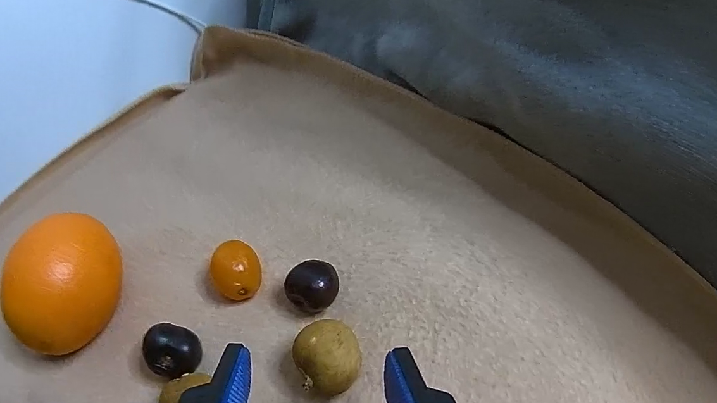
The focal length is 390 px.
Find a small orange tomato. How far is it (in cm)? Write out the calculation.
Position in the image: (234, 267)
Opposite edges: (235, 240), (235, 300)
Span in pixels = 300 - 240 = 60 px
True span ≈ 2.8 cm
Depth = focal length × true span / span in pixels = 390 × 2.8 / 60 = 18.2 cm
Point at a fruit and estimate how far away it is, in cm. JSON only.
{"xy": [58, 290], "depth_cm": 14.9}
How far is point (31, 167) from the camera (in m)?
0.25
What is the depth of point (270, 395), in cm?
15.6
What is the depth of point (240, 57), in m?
0.29
